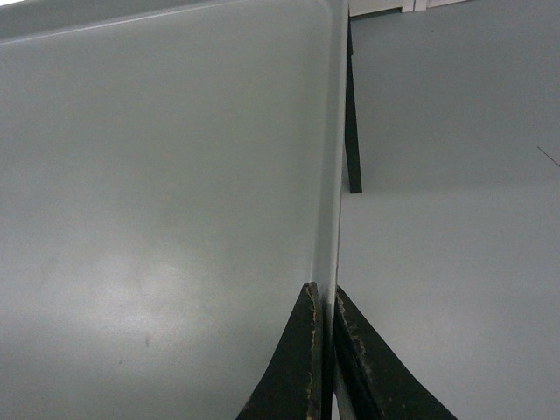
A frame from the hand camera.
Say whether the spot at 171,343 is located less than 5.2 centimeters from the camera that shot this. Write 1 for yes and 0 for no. 0
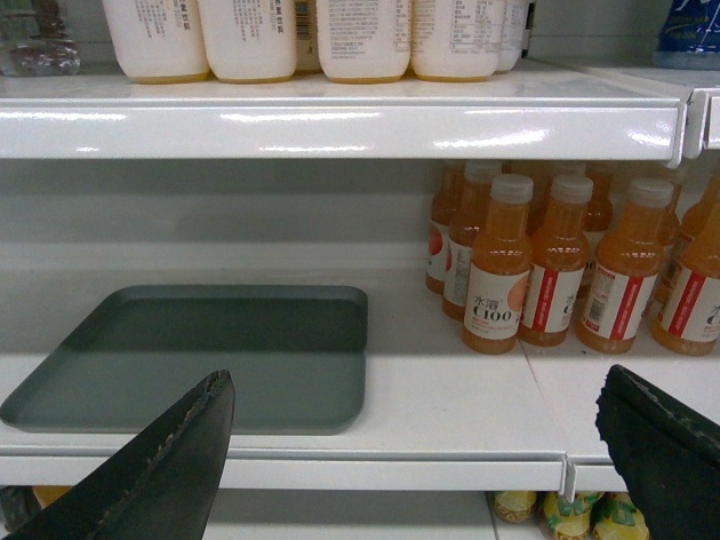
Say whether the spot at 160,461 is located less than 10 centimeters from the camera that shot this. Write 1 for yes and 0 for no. 1
